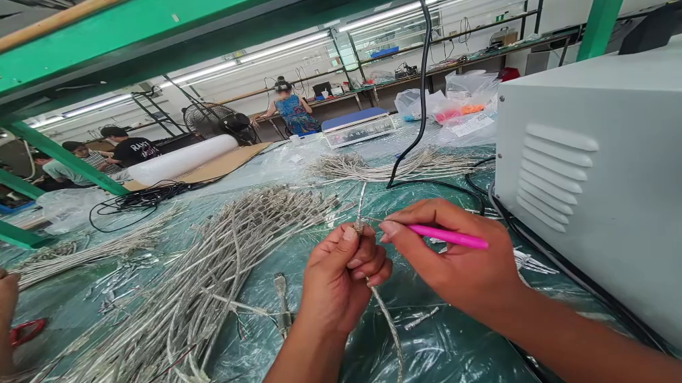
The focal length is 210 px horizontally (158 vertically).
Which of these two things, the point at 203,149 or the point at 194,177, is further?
the point at 203,149

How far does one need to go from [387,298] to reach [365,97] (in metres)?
3.72

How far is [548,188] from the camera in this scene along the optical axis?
0.21 metres

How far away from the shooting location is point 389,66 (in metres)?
2.77

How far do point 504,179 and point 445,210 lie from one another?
0.23 metres

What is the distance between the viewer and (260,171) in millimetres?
876

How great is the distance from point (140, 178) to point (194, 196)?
1.454ft

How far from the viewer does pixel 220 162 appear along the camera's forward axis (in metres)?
1.15

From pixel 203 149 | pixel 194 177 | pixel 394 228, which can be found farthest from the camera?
pixel 203 149

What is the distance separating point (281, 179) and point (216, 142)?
2.705 ft

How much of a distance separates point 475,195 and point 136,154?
4419mm

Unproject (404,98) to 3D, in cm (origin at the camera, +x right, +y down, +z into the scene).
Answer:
(25.5, -49.2, 80.1)

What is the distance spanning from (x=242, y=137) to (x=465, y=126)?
58.60 inches

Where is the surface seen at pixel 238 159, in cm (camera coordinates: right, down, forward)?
(-53.9, -22.8, 114.6)

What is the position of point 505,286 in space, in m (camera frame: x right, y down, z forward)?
(0.105, 0.080, 0.135)

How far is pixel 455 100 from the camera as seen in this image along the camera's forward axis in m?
0.79

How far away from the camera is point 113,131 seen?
2.90 metres

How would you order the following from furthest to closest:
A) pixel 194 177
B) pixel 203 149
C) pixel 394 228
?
1. pixel 203 149
2. pixel 194 177
3. pixel 394 228

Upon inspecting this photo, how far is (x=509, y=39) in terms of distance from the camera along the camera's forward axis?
99.72 inches

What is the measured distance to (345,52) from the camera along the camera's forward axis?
276.0cm

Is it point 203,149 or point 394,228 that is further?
point 203,149

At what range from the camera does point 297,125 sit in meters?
2.59
